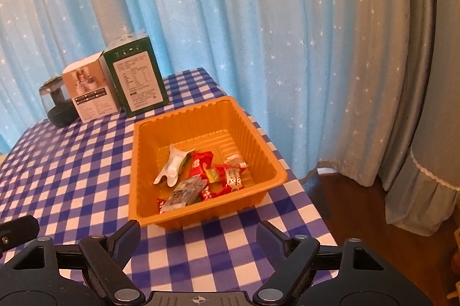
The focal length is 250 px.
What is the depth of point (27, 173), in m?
0.58
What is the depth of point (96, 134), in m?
0.64
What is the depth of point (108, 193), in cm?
45.3
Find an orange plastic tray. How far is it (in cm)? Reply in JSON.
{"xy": [218, 126], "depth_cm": 51.5}
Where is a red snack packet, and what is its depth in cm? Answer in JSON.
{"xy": [201, 160], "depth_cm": 41.4}
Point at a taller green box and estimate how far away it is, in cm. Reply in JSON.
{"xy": [130, 61], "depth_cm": 56.9}
